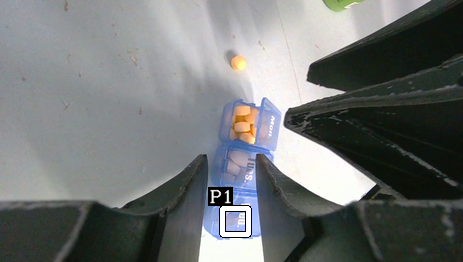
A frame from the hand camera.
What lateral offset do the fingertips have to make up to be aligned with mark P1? Right by 0.3 cm.
